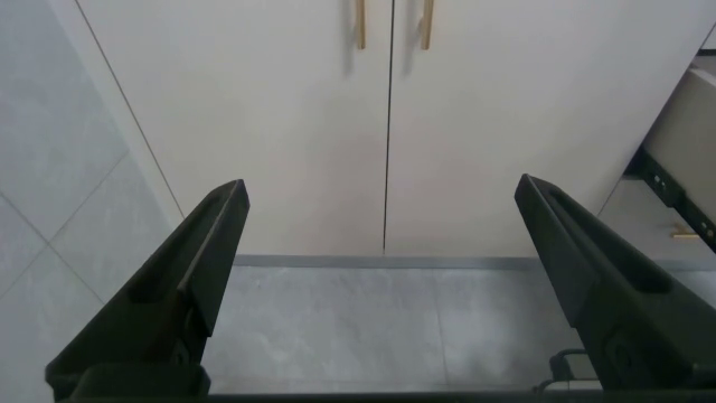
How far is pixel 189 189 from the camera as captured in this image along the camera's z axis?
65.2cm

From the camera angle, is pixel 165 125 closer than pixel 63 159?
No

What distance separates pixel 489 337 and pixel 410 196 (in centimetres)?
35.0

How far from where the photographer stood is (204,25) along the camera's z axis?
0.457 m

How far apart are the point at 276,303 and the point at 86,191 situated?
17.09 inches

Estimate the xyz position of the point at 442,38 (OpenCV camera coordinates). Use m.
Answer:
(0.116, -0.220, 0.458)

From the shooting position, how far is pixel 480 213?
2.203 ft

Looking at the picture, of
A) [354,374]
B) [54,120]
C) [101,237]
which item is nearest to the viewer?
[54,120]

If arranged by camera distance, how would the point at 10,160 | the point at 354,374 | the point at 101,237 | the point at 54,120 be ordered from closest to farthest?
1. the point at 10,160
2. the point at 54,120
3. the point at 101,237
4. the point at 354,374

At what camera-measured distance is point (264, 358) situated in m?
0.722

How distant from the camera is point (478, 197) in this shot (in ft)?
2.117

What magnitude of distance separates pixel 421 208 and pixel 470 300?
27.6 cm

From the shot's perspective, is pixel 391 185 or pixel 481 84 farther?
pixel 391 185

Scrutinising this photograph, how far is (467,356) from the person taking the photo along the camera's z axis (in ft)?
2.331

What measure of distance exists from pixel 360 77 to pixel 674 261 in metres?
0.798

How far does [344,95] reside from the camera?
518 millimetres

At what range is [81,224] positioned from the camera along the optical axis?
0.502m

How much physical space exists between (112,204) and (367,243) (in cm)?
45.3

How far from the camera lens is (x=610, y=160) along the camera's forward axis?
57.7cm

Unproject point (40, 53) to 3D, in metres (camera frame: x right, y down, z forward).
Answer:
(-0.386, -0.193, 0.438)

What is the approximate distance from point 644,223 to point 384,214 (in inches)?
19.89

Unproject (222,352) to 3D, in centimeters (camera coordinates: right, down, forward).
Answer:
(-26.8, 29.3, 73.2)
